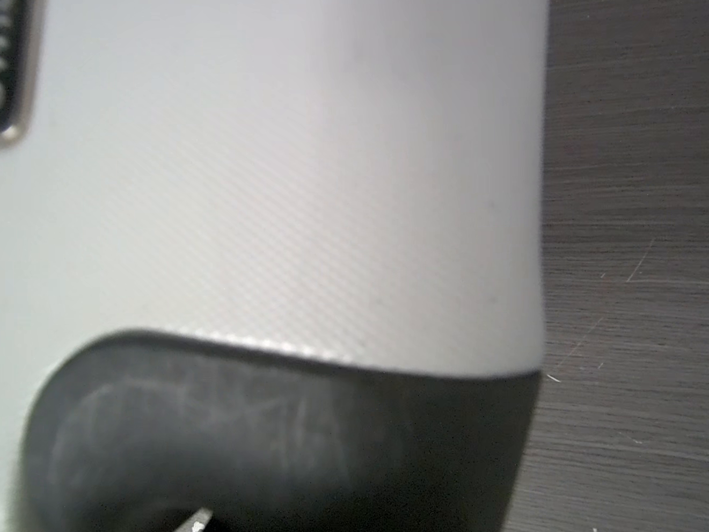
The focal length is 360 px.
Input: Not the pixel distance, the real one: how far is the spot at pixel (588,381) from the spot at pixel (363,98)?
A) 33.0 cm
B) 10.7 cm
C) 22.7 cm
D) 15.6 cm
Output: C)
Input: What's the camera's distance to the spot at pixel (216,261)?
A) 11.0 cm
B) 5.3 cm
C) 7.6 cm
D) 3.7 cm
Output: B)
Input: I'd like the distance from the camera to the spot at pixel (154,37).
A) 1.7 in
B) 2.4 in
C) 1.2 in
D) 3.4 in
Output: B)
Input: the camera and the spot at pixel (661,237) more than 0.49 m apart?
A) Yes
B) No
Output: B)
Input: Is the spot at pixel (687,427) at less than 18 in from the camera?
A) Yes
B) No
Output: A)
